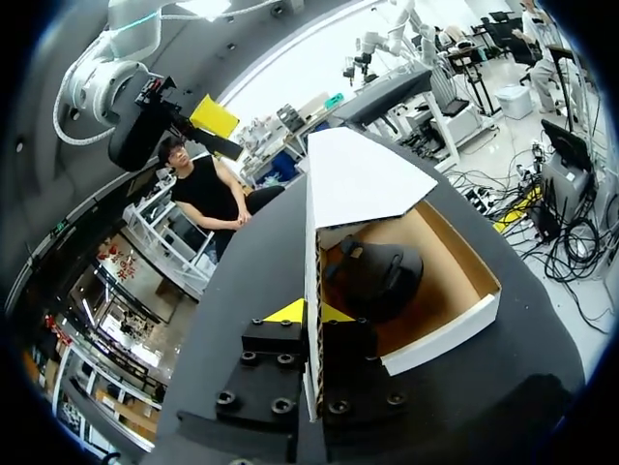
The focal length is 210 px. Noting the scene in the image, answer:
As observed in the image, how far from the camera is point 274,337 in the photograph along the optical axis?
0.071 metres

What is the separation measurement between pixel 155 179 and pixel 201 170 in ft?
10.617

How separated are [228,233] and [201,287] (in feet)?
7.196

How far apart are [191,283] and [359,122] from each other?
10.658 feet

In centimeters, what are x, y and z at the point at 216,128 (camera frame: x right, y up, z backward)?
(-8.3, 8.7, -15.0)

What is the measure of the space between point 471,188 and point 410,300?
134.4 centimetres

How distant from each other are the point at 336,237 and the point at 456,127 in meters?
1.651

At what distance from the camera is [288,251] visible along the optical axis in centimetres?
36.9

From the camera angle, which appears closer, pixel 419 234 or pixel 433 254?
pixel 433 254

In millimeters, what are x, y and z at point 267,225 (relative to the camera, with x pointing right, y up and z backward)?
(-125, 7, -575)

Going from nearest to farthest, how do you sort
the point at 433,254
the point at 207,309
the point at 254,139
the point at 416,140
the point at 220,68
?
the point at 433,254 < the point at 207,309 < the point at 416,140 < the point at 220,68 < the point at 254,139

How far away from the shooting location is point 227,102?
401.4 cm

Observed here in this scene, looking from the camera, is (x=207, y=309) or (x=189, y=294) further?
(x=189, y=294)

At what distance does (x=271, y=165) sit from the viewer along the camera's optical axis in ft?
15.032

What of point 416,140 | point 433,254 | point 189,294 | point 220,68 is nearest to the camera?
point 433,254

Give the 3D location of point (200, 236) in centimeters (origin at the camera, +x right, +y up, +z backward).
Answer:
(-185.3, -15.4, -307.7)

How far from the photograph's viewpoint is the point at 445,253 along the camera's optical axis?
0.503 ft

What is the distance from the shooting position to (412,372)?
105 millimetres

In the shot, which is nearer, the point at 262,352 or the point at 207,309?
the point at 262,352

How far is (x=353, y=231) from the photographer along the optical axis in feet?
0.886

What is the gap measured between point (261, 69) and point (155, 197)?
11.530 feet

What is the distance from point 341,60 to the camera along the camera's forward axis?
11.110 ft

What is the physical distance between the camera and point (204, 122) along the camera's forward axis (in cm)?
13.9
